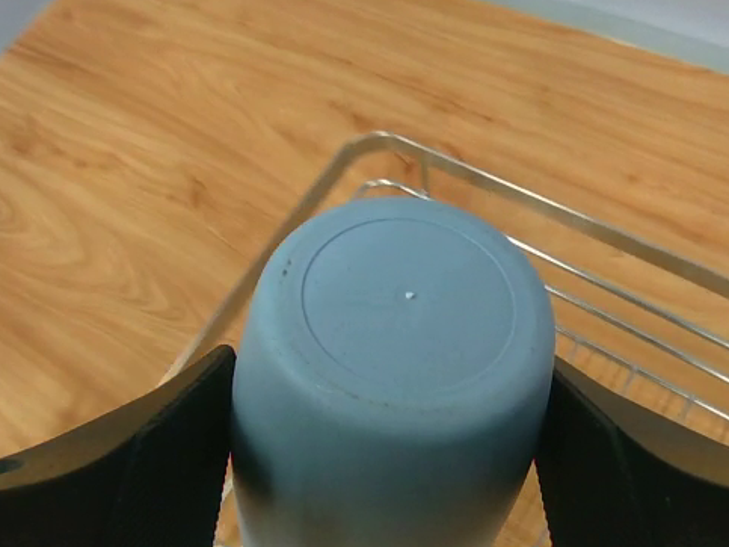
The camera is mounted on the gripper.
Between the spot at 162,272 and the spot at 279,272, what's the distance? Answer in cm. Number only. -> 33.9
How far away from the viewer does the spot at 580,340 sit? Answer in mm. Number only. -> 324
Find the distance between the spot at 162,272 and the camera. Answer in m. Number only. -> 0.413
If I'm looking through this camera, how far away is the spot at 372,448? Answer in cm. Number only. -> 8.4
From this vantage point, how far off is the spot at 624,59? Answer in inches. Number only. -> 15.5
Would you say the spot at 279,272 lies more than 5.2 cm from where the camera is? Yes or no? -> Yes.
